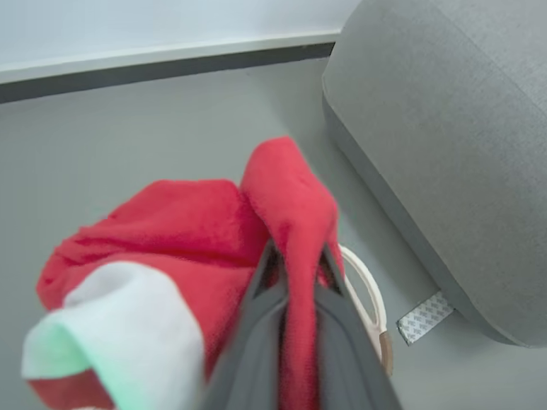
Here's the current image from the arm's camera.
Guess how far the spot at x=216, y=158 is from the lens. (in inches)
The depth is 25.0 inches.

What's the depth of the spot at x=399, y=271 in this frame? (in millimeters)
The camera is 595 millimeters from the spot at x=399, y=271.

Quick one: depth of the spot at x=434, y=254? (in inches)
The camera is 20.3 inches from the spot at x=434, y=254.

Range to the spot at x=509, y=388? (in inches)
20.7 inches, roughly.

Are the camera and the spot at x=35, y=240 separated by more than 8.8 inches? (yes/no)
Yes

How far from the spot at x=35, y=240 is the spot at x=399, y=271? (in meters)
That's roughly 0.568 meters.

